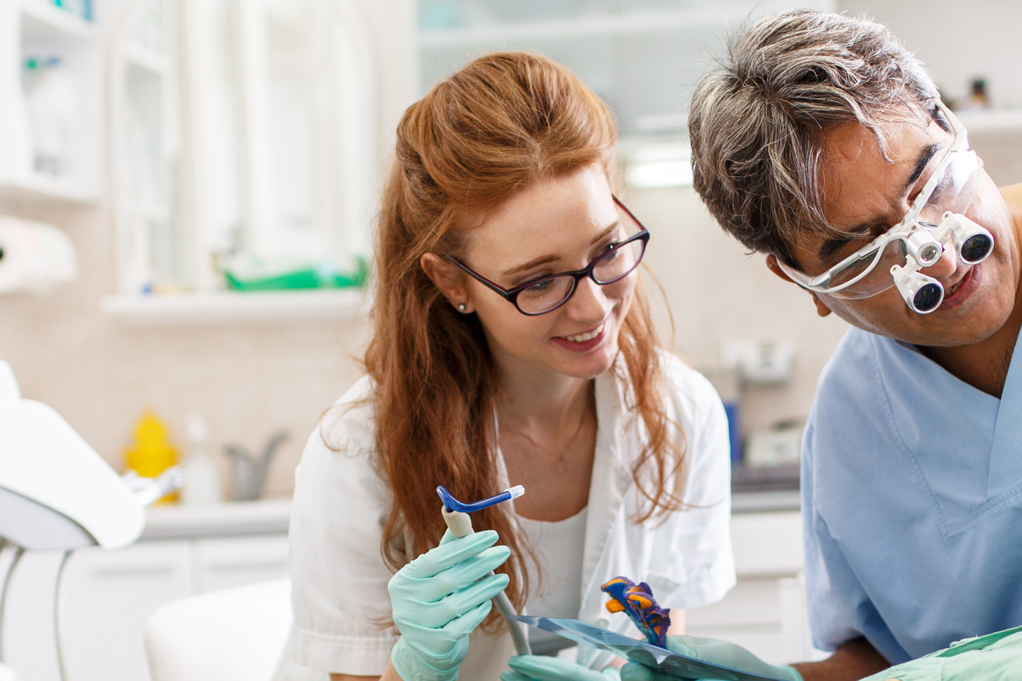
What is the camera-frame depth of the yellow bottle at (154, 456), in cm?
307.6
